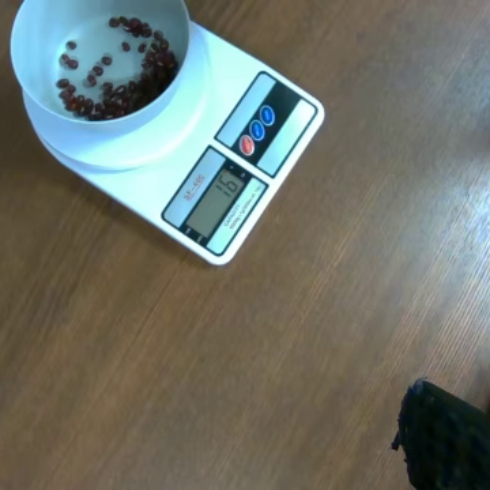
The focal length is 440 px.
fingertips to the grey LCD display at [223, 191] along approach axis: 0.249 meters
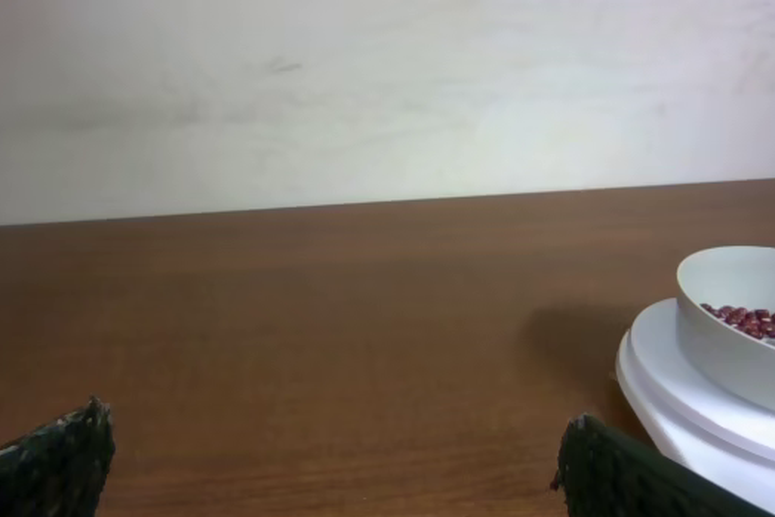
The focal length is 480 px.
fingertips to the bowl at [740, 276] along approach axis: 0.210 meters
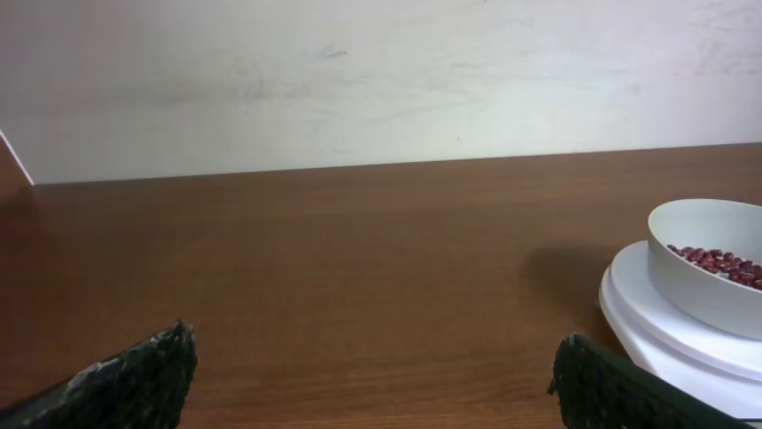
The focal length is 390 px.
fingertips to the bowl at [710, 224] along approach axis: 0.208 meters
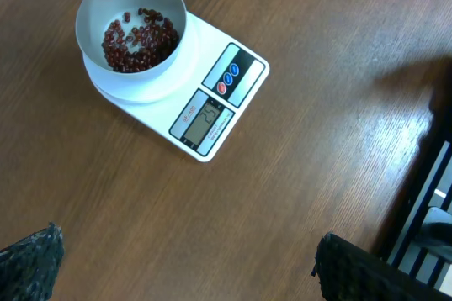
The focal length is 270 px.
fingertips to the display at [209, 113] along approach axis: 0.252 meters
